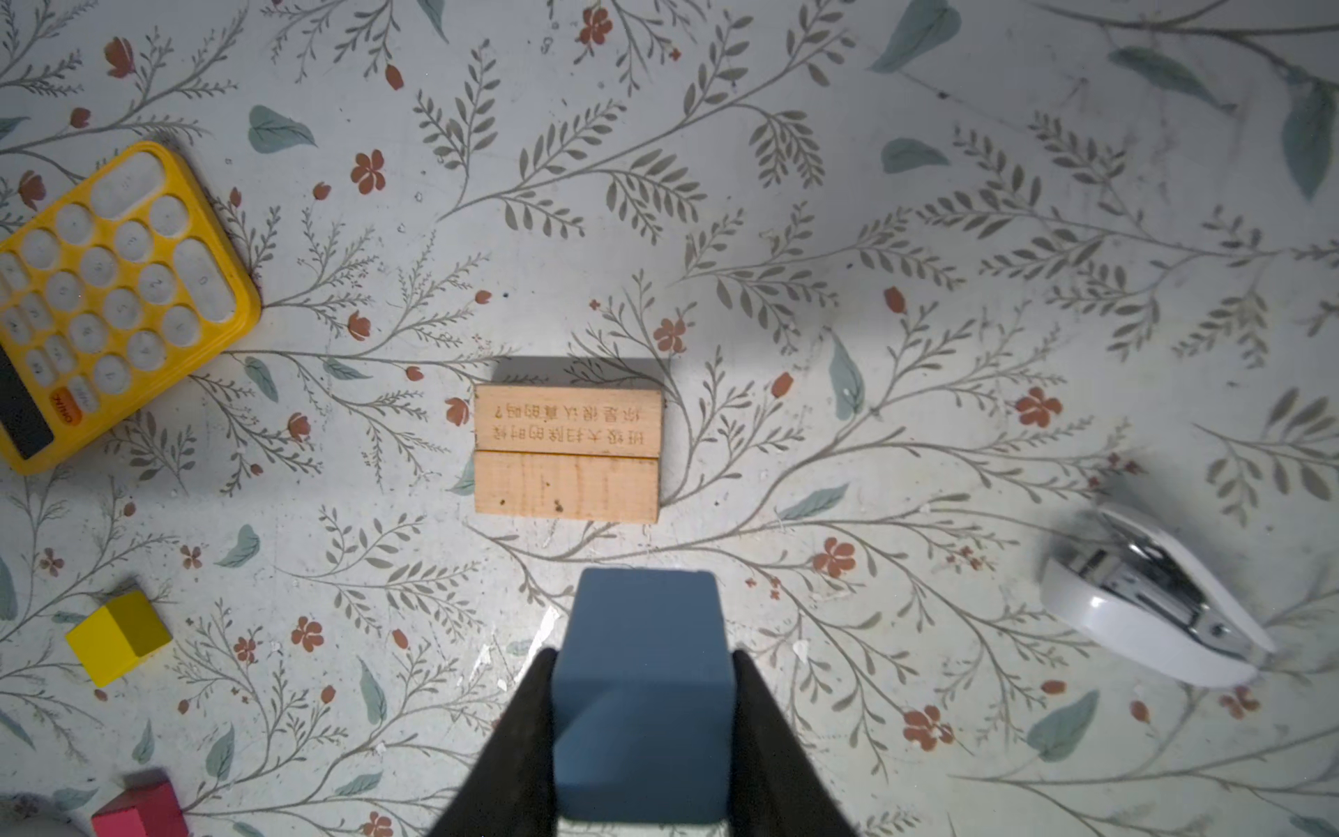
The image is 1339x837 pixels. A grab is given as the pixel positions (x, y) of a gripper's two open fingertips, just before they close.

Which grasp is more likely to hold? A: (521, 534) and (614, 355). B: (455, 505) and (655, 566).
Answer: A

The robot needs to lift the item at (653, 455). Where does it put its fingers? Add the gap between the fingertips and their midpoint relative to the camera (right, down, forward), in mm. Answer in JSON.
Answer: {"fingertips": [[572, 535], [575, 355]], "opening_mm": 71, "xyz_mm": [-30, 15, 194]}

